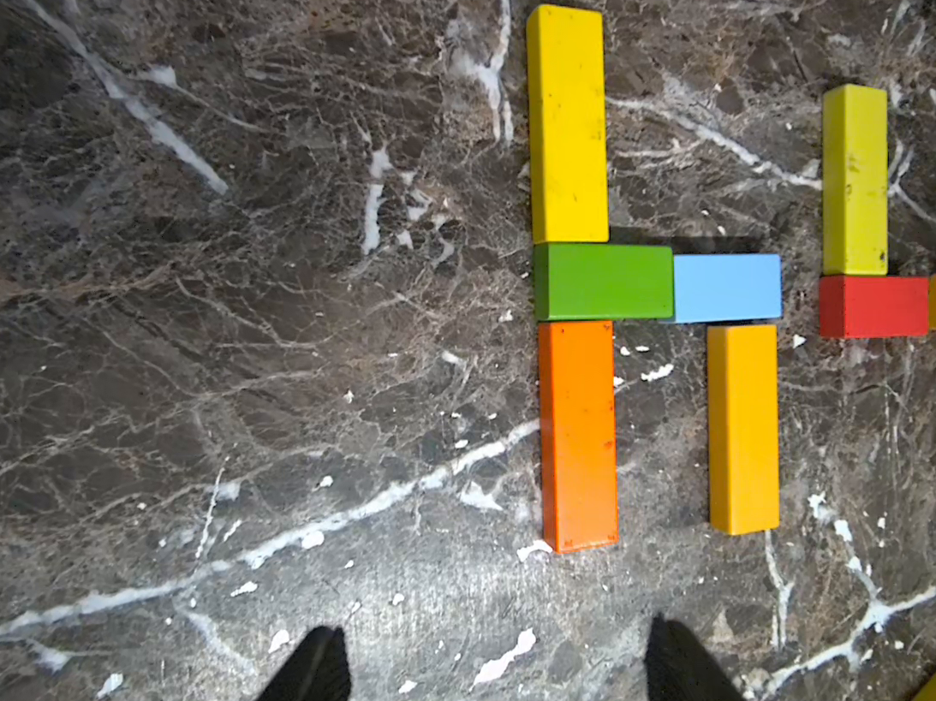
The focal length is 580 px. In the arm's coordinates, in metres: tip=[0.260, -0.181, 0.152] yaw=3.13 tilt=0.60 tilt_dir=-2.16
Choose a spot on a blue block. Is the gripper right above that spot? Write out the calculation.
Blue block: at (728, 288)
Going straight down, the gripper lands at: (365, 470)
Error right in the image ≈ 0.161 m
Error up in the image ≈ 0.069 m
Image right, in the arm's axes = (cos(yaw), sin(yaw)) = (cos(3.13), sin(3.13)) = (-1.000, 0.012)
Image up, in the arm's axes = (-sin(yaw), cos(yaw)) = (-0.012, -1.000)
Move = error right · image right + error up · image up = 0.161 · (-1.000, 0.012) + 0.069 · (-0.012, -1.000) = (-0.162, -0.067) m
Goal = tip + move = (0.260, -0.181) + (-0.162, -0.067) = (0.098, -0.248) m
Distance to move = √((-0.162)² + (-0.067)²) = 0.175 m
Lined up (within 0.02 m)? 0.175 ≥ 0.02, so no
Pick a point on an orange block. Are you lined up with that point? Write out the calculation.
Orange block: at (574, 345)
Going straight down, the gripper lands at: (365, 470)
Error right in the image ≈ 0.082 m
Error up in the image ≈ 0.045 m
Image right, in the arm's axes = (cos(yaw), sin(yaw)) = (cos(3.13), sin(3.13)) = (-1.000, 0.012)
Image up, in the arm's axes = (-sin(yaw), cos(yaw)) = (-0.012, -1.000)
Move = error right · image right + error up · image up = 0.082 · (-1.000, 0.012) + 0.045 · (-0.012, -1.000) = (-0.083, -0.044) m
Goal = tip + move = (0.260, -0.181) + (-0.083, -0.044) = (0.177, -0.225) m
Distance to move = √((-0.083)² + (-0.044)²) = 0.094 m
Lined up (within 0.02 m)? 0.094 ≥ 0.02, so no
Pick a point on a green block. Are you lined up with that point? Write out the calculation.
Green block: at (597, 281)
Going straight down, the gripper lands at: (365, 470)
Error right in the image ≈ 0.093 m
Error up in the image ≈ 0.070 m
Image right, in the arm's axes = (cos(yaw), sin(yaw)) = (cos(3.13), sin(3.13)) = (-1.000, 0.012)
Image up, in the arm's axes = (-sin(yaw), cos(yaw)) = (-0.012, -1.000)
Move = error right · image right + error up · image up = 0.093 · (-1.000, 0.012) + 0.070 · (-0.012, -1.000) = (-0.094, -0.069) m
Goal = tip + move = (0.260, -0.181) + (-0.094, -0.069) = (0.166, -0.250) m
Distance to move = √((-0.094)² + (-0.069)²) = 0.117 m
Lined up (within 0.02 m)? 0.117 ≥ 0.02, so no
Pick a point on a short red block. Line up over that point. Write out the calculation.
Short red block: at (871, 305)
Going straight down, the gripper lands at: (365, 470)
Error right in the image ≈ 0.251 m
Error up in the image ≈ 0.063 m
Image right, in the arm's axes = (cos(yaw), sin(yaw)) = (cos(3.13), sin(3.13)) = (-1.000, 0.012)
Image up, in the arm's axes = (-sin(yaw), cos(yaw)) = (-0.012, -1.000)
Move = error right · image right + error up · image up = 0.251 · (-1.000, 0.012) + 0.063 · (-0.012, -1.000) = (-0.252, -0.060) m
Goal = tip + move = (0.260, -0.181) + (-0.252, -0.060) = (0.008, -0.241) m
Distance to move = √((-0.252)² + (-0.060)²) = 0.259 m
Lined up to begin with (within 0.02 m)? 0.259 ≥ 0.02, so no
